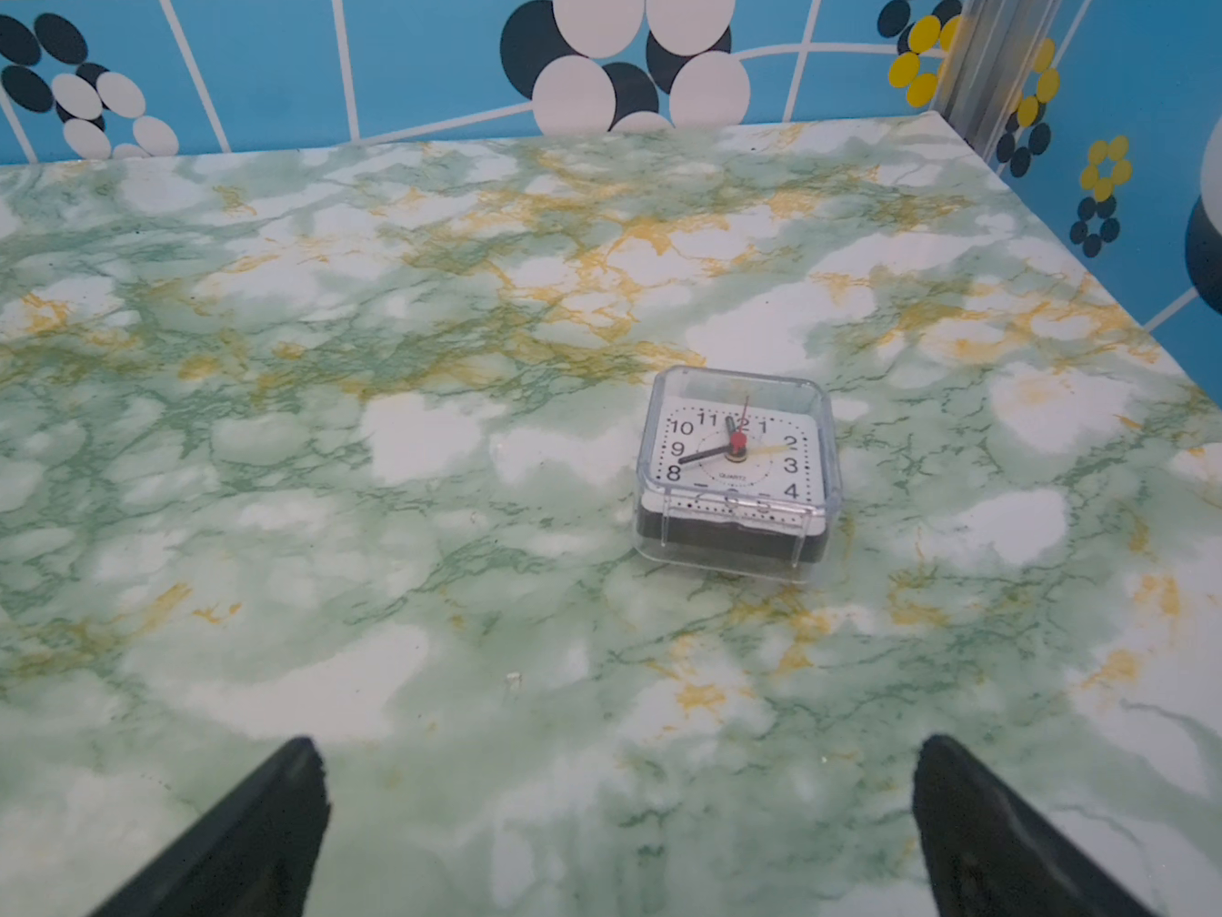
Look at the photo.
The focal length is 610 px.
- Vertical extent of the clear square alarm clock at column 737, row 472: 0.03 m
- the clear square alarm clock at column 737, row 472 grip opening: 0.06 m
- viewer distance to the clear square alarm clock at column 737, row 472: 0.19 m
